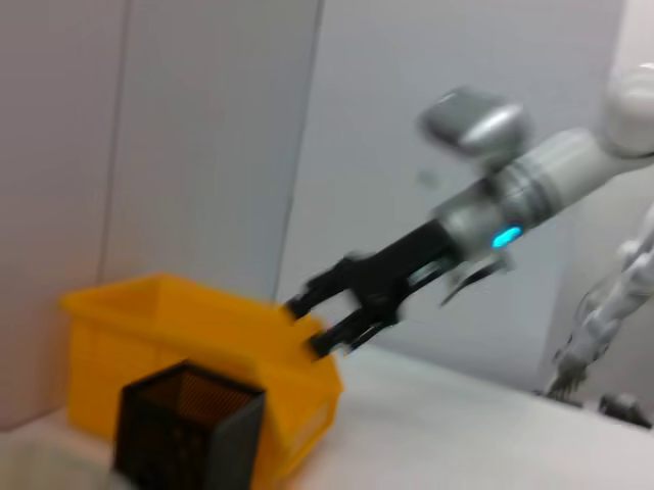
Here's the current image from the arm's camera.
| shallower of pixel (604,404) and pixel (144,72) | Pixel (144,72). |
| pixel (144,72) → pixel (625,365) length | 2.276 metres. |
| pixel (625,365) or pixel (69,338) in front | Pixel (69,338). |
| further back: pixel (332,442) or pixel (289,434) | Pixel (332,442). |
| pixel (114,325) z-depth | 0.512 metres. |
